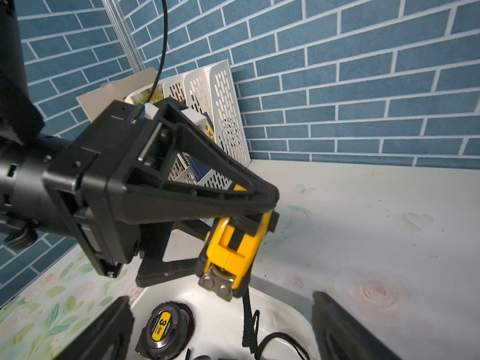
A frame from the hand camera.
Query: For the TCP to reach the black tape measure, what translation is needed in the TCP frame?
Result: Left by 71mm; down by 206mm; forward by 101mm
